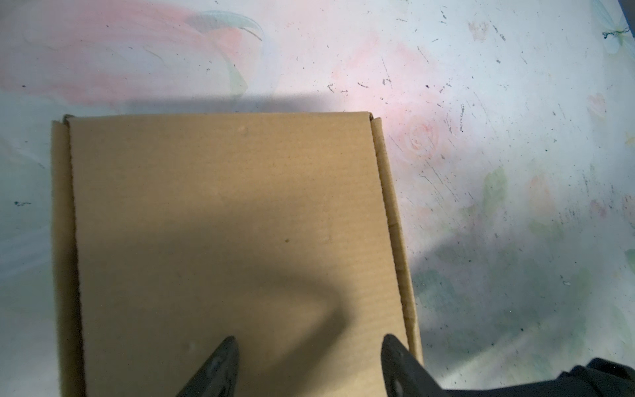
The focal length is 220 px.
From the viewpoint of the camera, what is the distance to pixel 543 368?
8.29 inches

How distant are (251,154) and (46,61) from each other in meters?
0.153

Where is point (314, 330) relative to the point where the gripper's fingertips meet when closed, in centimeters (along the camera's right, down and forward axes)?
(0.3, -0.2, 1.0)

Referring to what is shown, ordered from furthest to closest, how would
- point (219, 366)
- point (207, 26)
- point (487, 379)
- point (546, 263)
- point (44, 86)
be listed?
point (546, 263) → point (487, 379) → point (207, 26) → point (44, 86) → point (219, 366)

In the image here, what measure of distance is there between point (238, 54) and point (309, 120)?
103 millimetres

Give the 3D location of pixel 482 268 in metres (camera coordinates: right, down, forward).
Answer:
(0.161, 0.044, 0.206)

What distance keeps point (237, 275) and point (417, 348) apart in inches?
3.85

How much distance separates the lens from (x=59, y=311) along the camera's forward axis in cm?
8.3

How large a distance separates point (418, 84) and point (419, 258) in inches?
6.07

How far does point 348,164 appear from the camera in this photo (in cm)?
12.0

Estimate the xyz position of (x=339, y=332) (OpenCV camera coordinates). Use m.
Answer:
(0.015, 0.051, 0.106)

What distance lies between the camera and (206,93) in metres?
0.162

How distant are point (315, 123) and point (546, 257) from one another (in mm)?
279

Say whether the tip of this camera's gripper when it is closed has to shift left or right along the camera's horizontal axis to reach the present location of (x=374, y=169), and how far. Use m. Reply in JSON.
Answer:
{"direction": "right", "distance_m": 0.037}

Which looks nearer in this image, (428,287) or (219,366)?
(219,366)

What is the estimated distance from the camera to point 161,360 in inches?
3.49

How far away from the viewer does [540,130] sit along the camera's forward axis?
0.824 ft

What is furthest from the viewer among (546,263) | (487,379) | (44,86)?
(546,263)

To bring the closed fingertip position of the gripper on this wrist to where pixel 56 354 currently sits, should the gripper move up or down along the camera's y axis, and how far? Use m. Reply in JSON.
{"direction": "down", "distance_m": 0.020}

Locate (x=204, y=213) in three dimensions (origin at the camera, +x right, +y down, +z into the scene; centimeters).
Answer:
(-4.7, -0.1, 10.0)

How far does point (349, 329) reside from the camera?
107mm

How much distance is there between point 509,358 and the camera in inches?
7.93

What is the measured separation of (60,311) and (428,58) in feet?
1.016

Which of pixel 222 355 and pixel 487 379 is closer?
pixel 222 355

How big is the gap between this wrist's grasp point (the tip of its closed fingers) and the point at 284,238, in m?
0.044

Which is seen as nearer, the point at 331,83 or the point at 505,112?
the point at 331,83

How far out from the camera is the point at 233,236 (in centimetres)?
10.1
